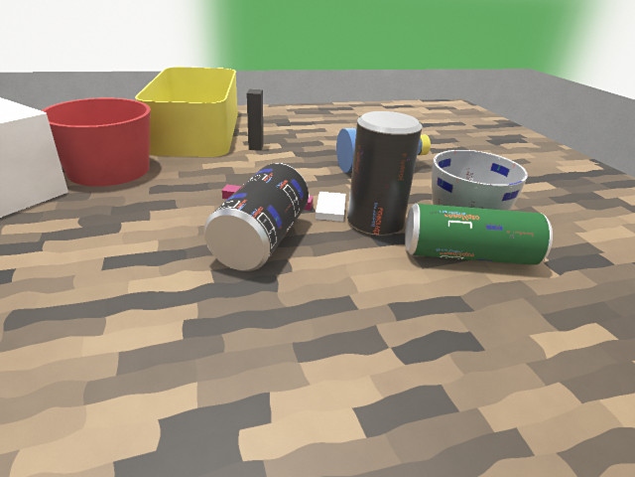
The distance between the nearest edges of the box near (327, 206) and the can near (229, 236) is 0.6 inches.
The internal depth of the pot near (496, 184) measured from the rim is 2.5 inches.
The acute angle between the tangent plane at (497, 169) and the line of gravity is 6 deg.
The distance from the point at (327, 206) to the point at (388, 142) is 4.8 inches.
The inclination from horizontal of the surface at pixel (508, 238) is 65 deg.
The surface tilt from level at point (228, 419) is 0 deg.
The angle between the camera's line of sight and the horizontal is 32 deg.
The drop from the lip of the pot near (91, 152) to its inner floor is 2.9 inches.
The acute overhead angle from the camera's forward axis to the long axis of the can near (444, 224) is 88 deg.
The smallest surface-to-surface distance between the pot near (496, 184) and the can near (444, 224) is 0.5 inches.
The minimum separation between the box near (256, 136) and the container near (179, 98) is 1.2 inches.
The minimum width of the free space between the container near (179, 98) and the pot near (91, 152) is 0.3 inches.
